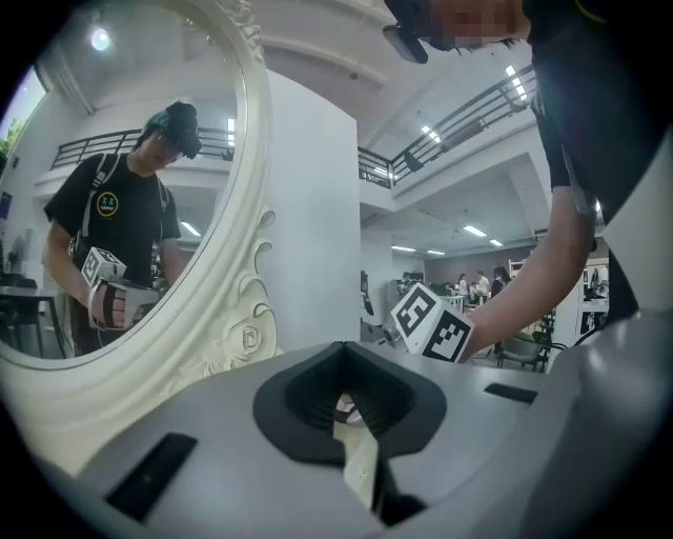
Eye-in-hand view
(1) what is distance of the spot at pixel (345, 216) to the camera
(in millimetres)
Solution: Roughly 707 millimetres from the viewpoint.
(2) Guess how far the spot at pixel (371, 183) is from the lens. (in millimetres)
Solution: 3007 millimetres or so.
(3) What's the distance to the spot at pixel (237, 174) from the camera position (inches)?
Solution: Around 8.8 inches.
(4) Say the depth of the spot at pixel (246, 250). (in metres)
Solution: It's roughly 0.228 metres from the lens.
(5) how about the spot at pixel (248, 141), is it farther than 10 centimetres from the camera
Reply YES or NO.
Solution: YES
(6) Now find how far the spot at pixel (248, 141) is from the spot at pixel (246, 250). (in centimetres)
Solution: The distance is about 20.9 centimetres.
